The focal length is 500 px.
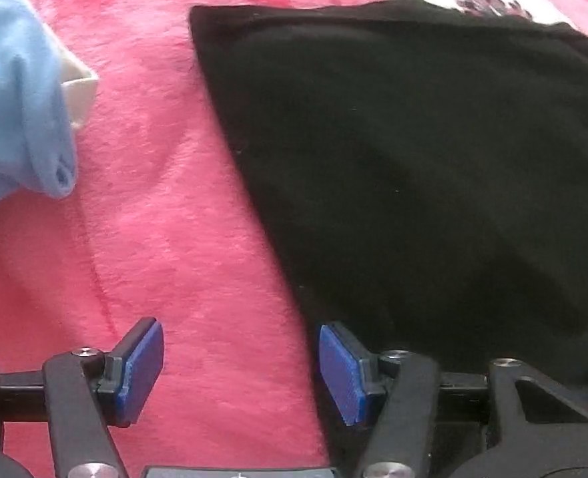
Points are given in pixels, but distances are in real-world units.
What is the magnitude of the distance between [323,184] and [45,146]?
0.120 metres

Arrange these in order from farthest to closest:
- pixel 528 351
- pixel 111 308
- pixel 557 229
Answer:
pixel 557 229, pixel 528 351, pixel 111 308

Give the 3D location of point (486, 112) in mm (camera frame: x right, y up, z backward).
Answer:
(119, 75, -284)

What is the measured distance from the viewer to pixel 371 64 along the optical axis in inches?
10.27

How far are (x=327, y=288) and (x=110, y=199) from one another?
0.099 m

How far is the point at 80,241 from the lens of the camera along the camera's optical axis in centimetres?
19.1

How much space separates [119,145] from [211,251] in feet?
0.214

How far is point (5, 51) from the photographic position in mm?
141

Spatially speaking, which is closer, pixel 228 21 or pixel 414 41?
pixel 228 21

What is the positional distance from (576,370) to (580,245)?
76 mm

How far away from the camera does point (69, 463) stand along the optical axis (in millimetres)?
64

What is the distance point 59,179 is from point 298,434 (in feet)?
0.439

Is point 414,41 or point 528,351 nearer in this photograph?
point 528,351

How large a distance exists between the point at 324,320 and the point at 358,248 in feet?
0.116

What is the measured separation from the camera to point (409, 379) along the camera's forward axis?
0.307ft

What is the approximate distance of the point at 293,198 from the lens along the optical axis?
219mm

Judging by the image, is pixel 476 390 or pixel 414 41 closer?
pixel 476 390

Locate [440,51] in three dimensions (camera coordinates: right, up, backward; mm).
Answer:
(95, 117, -293)

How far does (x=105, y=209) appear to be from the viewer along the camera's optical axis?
7.89 inches

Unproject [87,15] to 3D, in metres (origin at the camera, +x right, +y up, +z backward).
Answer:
(-0.114, 0.124, -0.242)

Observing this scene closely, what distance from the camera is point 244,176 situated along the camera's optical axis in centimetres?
22.4

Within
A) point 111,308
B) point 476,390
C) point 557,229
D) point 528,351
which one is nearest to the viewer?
point 476,390

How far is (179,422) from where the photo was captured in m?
0.174
